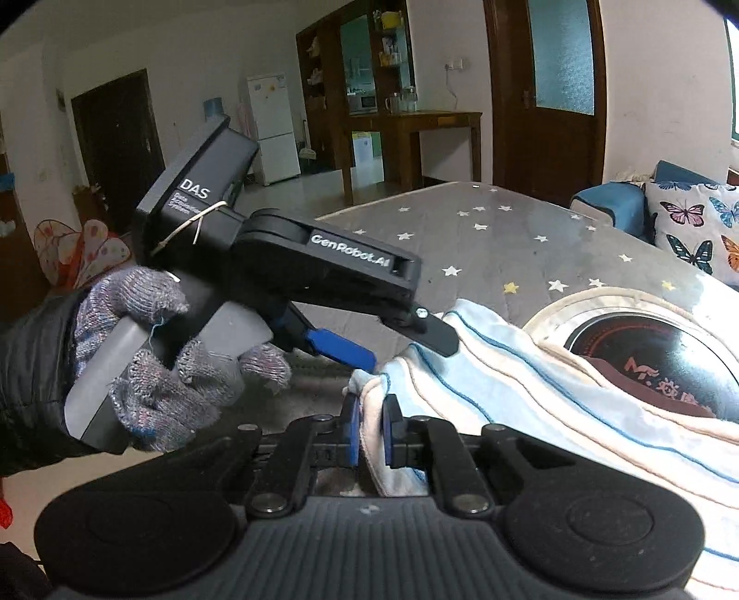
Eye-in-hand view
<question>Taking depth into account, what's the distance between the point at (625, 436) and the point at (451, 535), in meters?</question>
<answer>The straight-line distance between the point at (625, 436) and the point at (451, 535) is 0.219 m.</answer>
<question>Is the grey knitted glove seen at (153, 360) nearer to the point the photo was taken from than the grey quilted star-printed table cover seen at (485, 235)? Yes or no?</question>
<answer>Yes.</answer>
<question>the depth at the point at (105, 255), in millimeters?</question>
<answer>Looking through the camera, the point at (105, 255) is about 2339 mm away.</answer>
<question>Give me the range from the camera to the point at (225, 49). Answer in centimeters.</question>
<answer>The camera sees the point at (225, 49) at a depth of 302.9 cm.</answer>
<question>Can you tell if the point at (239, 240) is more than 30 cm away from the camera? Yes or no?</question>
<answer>No.</answer>
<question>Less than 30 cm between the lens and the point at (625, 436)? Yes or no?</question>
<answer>Yes.</answer>
